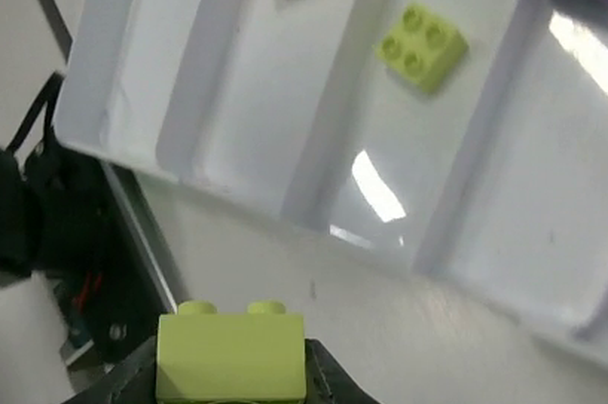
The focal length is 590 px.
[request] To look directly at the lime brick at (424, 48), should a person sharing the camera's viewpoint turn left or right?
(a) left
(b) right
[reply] (b) right
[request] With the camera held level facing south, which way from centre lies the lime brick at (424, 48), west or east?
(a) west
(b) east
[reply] (a) west
